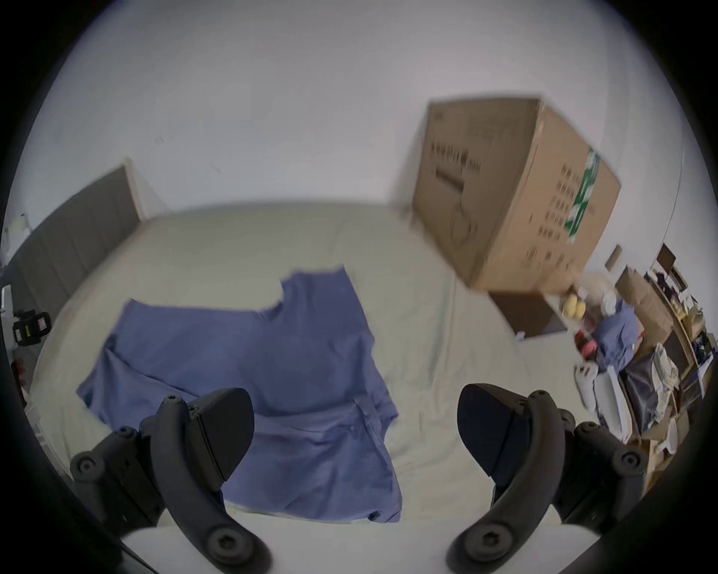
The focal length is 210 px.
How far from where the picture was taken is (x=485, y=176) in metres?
0.416

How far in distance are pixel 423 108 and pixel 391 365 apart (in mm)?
954

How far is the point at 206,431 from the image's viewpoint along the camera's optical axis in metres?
0.050

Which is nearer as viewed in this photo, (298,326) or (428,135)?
(298,326)

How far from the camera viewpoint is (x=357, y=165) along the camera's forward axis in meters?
0.819

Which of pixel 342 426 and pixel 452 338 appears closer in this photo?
pixel 342 426

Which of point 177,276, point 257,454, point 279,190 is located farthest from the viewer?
point 279,190

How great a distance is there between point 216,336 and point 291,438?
0.231 m

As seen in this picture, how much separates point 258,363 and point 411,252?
1.659 ft

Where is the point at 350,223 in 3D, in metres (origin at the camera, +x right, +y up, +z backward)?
(-0.031, 0.225, -0.721)

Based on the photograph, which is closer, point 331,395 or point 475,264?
point 331,395

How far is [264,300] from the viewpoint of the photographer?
1.364 ft

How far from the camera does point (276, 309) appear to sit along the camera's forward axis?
399mm

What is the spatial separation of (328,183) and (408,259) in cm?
54.0

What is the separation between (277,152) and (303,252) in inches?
21.24

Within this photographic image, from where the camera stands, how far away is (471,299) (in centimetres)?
48.9

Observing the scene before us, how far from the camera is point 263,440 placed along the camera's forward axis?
22.2 centimetres

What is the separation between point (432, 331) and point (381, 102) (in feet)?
2.821

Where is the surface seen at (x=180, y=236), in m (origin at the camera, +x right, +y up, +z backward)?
(-0.659, 0.188, -0.591)

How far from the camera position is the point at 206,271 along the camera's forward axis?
18.19 inches

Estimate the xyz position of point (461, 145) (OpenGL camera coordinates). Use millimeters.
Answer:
(306, 426, -497)

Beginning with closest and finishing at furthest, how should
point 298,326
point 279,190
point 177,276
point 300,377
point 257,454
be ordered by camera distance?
point 257,454 < point 300,377 < point 298,326 < point 177,276 < point 279,190

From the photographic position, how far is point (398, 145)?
76.7cm
